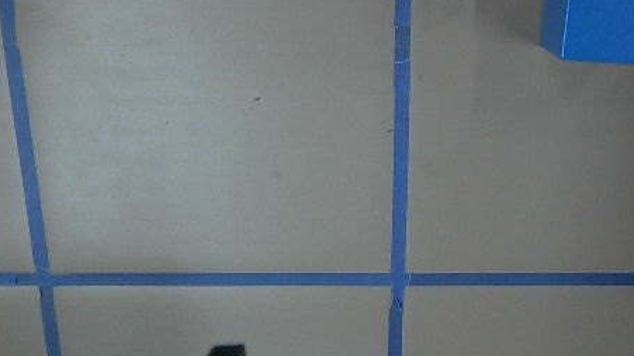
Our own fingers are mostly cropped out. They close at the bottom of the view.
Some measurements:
* **the blue block left or right of hand:** Right.
* **estimated depth of the blue block:** 36.7 cm.
